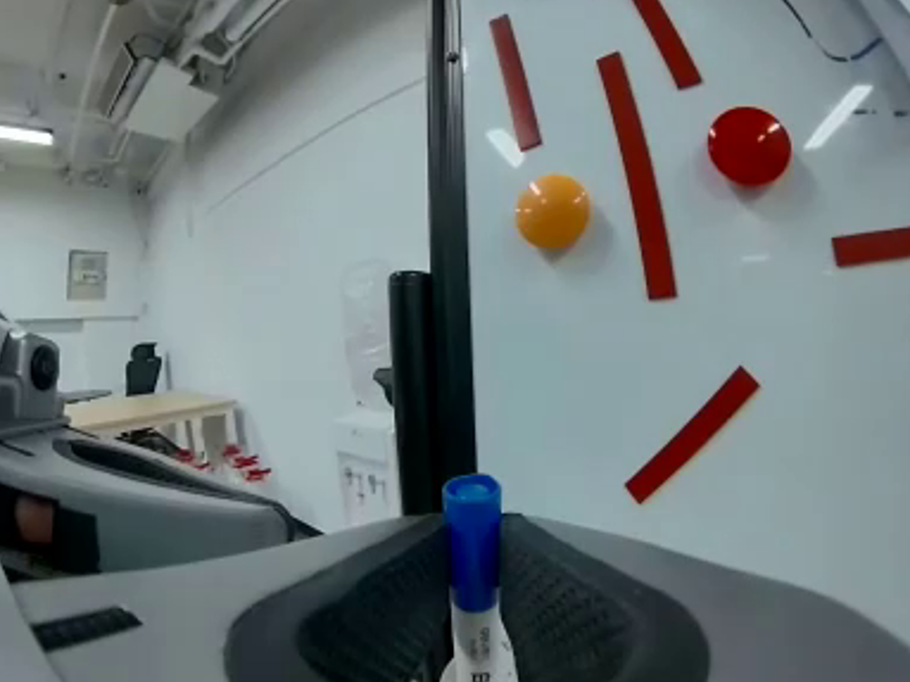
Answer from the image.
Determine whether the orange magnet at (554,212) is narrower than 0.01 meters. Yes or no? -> no
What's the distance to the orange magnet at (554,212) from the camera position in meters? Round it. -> roughly 0.13 meters
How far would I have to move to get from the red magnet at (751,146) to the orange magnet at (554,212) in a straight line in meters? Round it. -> roughly 0.07 meters
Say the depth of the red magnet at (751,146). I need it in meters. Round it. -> roughly 0.10 meters
